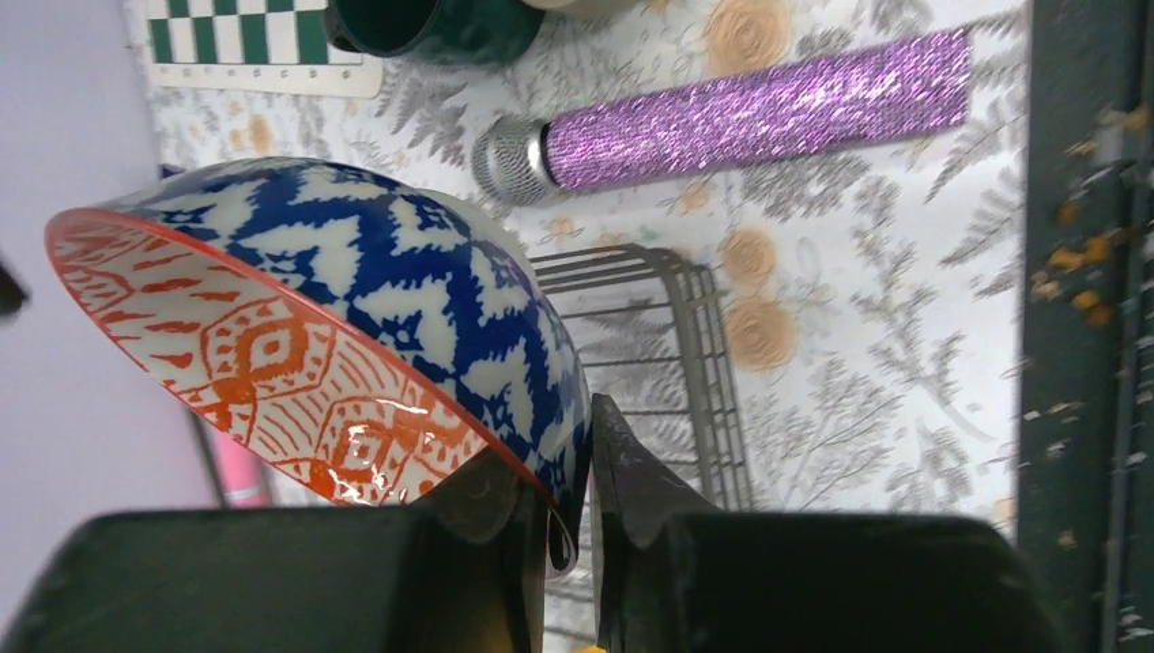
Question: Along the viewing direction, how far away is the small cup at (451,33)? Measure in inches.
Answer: About 11.2 inches.

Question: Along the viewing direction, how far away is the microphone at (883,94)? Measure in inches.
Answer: About 8.9 inches.

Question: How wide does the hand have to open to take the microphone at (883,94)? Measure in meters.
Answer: I'd estimate 0.039 meters.

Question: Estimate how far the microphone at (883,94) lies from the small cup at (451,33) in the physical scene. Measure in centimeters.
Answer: 19.7 centimeters

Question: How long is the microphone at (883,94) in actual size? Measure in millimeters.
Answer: It comes to about 230 millimeters.

